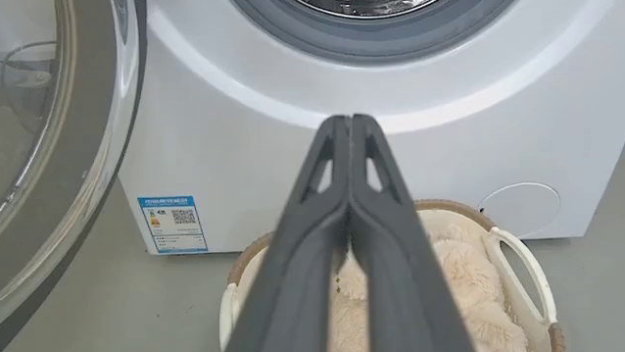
Less than 900 mm from the camera: is that where the spot at [434, 62] is?
Answer:
yes
I'm trying to tell which is farther from the camera, the spot at [566, 44] or the spot at [266, 128].
Answer:
spot at [266, 128]
quick check: the spot at [275, 52] or the spot at [608, 315] closer to cam?
Answer:
spot at [275, 52]
Tell me how far into the scene the spot at [457, 144] sits, measured from the camera. In millimetres, please. Leave out the unit.
Answer:
546
